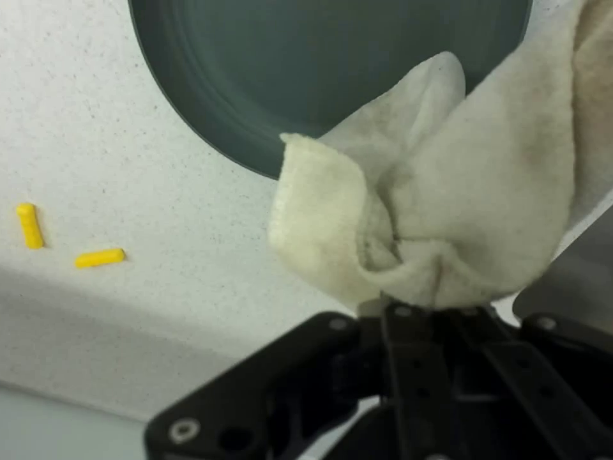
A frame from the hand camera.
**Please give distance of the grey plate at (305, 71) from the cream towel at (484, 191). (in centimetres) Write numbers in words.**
twenty-five centimetres

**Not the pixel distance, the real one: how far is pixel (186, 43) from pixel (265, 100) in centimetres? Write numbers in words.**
seven centimetres

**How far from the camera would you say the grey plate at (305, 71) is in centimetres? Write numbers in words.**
thirty-six centimetres

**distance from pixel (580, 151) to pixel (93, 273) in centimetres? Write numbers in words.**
fifty-one centimetres

